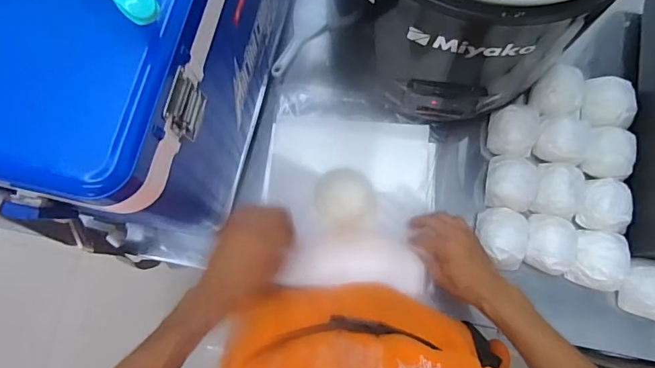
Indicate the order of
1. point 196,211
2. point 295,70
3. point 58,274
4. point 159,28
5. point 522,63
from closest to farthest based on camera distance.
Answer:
point 159,28
point 196,211
point 522,63
point 295,70
point 58,274

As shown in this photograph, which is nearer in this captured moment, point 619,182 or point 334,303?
point 334,303

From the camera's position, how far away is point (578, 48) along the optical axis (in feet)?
2.988

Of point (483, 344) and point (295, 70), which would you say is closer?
point (483, 344)

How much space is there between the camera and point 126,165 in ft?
1.176

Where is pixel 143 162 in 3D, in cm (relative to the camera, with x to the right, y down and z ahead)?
(-14.7, -1.7, 36.5)

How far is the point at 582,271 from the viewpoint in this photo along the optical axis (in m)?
0.664

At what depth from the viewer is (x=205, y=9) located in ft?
1.298

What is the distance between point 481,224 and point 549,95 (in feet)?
0.767

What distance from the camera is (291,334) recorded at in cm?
47.3

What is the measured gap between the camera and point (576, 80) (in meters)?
0.726

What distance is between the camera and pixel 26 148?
0.561m

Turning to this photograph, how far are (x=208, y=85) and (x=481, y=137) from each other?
0.474 metres

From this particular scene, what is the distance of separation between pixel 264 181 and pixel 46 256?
6.425 ft

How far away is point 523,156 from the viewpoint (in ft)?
2.304

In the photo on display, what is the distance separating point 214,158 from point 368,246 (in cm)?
24.5

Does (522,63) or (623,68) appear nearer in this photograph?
(522,63)

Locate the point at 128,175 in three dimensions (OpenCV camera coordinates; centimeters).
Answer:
(-15.6, -0.7, 35.9)

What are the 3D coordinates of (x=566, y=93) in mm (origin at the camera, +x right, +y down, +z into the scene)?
(382, -145, 719)

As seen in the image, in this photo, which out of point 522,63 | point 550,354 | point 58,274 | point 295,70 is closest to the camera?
point 550,354

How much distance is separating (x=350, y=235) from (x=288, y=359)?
234 millimetres

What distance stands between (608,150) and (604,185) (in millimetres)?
55

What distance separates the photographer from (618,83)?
698 mm
